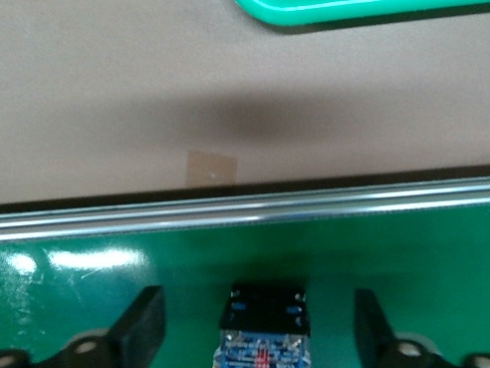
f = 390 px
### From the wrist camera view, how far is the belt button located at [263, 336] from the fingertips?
Looks like 1.3 centimetres.

